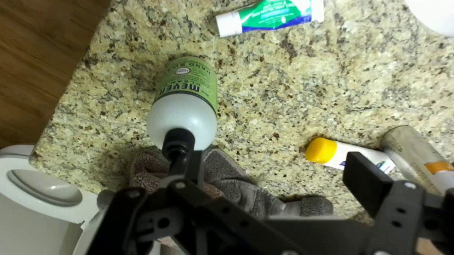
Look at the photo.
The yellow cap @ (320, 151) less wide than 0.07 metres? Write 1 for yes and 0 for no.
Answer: 1
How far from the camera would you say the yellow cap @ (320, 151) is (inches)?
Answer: Somewhere near 15.0 inches.
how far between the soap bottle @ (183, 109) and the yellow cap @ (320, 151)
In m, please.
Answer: It comes to 0.237 metres.
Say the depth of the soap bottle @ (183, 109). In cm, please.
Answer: The depth is 23.3 centimetres.
